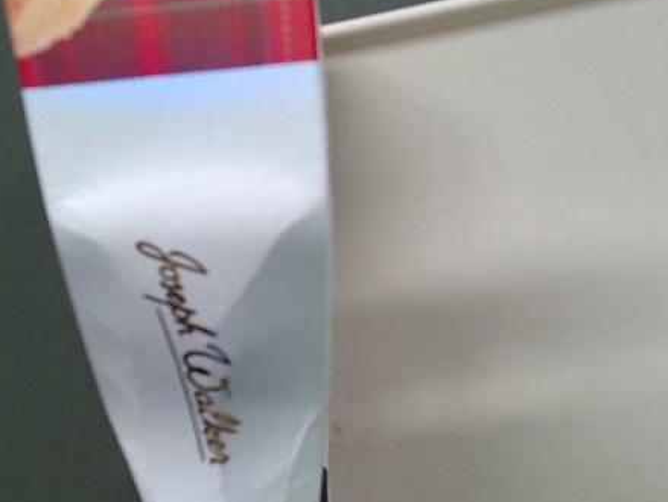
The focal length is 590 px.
Tell me if the cream-white tray @ (563, 311) is beyond 22cm from the camera. Yes or no?
no
How far does the camera sit from the point at (168, 495)? Answer in a sentence.
The depth of the point at (168, 495) is 7.4cm.
Give me the range from the camera to the red cookie box @ (184, 311). Answer in a sentence.
The z-distance from the camera to the red cookie box @ (184, 311) is 6.4cm.
Not the pixel distance, the real one: how far is the point at (604, 292) from the cream-white tray @ (563, 311)? Answer in a sentence.
Between the point at (604, 292) and the cream-white tray @ (563, 311), the distance is 1.1cm.
Is the camera closer to the point at (137, 300) than to the point at (394, 215)? Yes or no?
yes
What's the camera depth reading for the point at (604, 292)? Answer in a sentence.
The point at (604, 292) sits 16.0cm from the camera.
Distance, the point at (137, 300) to the red cookie box @ (184, 311)? Answer in a sentence.
The point at (137, 300) and the red cookie box @ (184, 311) sit about 0.5cm from each other.
What is the direct line distance between the point at (394, 215) and the point at (213, 210)? Answer in a sentence.
A string stretched from the point at (394, 215) to the point at (213, 210) would measure 10.1cm.
